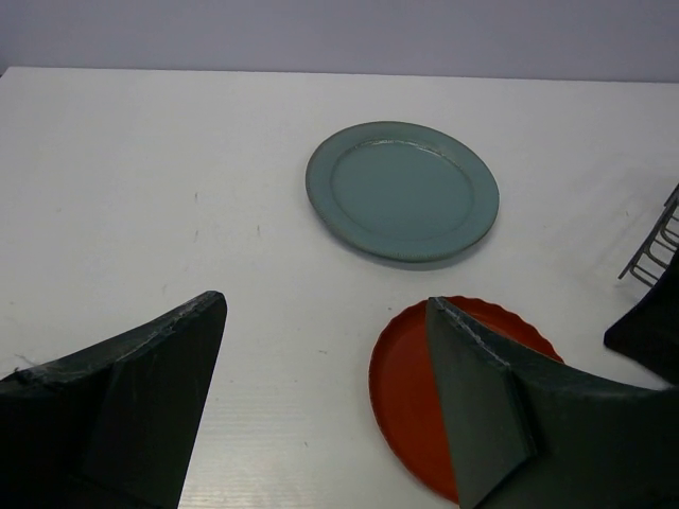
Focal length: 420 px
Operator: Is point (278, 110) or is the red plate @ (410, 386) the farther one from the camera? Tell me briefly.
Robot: The farther one is point (278, 110).
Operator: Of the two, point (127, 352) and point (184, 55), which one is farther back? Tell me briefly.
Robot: The more distant is point (184, 55).
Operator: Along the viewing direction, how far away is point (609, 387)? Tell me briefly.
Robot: About 6.8 cm from the camera.
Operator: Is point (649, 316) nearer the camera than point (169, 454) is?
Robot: Nope.
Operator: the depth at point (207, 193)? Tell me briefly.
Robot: About 46.6 cm.
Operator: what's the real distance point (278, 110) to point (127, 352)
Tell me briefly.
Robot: About 52.7 cm apart.
